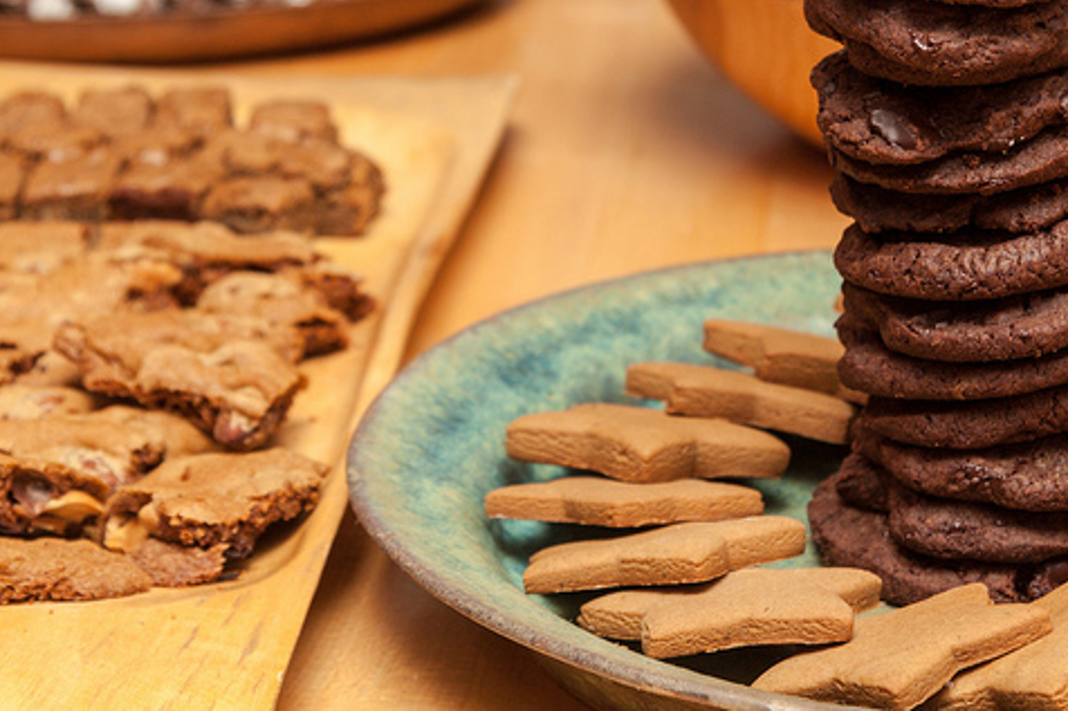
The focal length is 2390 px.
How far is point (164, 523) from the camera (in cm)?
55.5
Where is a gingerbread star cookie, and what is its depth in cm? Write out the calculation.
Pixel: (737, 611)
Endpoints: (582, 626), (878, 597)
Span in pixels = sqrt((878 - 582)^2 + (626 - 597)^2) = 297 px
True span ≈ 6.0 cm
Depth = focal length * true span / span in pixels = 2390 * 6.0 / 297 = 48.3 cm
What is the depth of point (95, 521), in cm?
57.5
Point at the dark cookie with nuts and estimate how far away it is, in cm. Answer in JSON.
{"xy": [1019, 315], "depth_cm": 49.0}
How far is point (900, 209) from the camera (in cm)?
49.2
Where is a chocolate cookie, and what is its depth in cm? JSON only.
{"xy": [1004, 579], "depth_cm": 51.6}
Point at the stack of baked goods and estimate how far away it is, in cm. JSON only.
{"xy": [983, 234], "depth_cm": 49.1}
